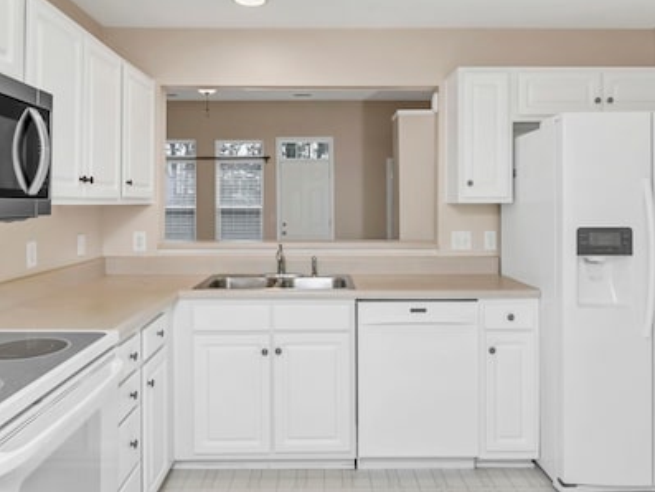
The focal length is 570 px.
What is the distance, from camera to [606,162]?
246 cm

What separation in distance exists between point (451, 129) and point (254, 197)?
3791 millimetres

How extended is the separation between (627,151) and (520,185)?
1.96ft

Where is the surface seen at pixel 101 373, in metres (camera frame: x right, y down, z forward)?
(-0.68, 0.38, 1.71)

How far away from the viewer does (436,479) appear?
2748 millimetres

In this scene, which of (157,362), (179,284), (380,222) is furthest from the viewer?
(380,222)

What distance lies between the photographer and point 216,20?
309 centimetres

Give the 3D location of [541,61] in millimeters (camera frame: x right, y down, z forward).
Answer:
(1249, -1076, 3277)

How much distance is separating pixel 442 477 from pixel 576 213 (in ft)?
4.51

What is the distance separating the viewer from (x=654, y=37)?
3.29 meters

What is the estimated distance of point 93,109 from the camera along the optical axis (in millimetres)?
2412

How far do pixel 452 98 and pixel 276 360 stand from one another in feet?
5.67

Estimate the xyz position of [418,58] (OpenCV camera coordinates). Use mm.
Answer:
(531, -1104, 3284)

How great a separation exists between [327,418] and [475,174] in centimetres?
148

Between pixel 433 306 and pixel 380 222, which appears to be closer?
pixel 433 306

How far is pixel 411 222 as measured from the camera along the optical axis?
13.1 feet

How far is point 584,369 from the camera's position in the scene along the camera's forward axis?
8.29 feet

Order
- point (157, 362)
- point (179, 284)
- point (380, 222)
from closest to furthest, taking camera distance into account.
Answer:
point (157, 362) < point (179, 284) < point (380, 222)

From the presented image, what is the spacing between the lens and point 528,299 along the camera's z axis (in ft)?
9.05

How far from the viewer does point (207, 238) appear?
21.9ft

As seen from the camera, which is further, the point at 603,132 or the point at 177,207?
the point at 177,207

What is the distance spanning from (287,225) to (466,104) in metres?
3.85

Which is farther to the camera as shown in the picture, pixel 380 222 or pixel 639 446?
pixel 380 222
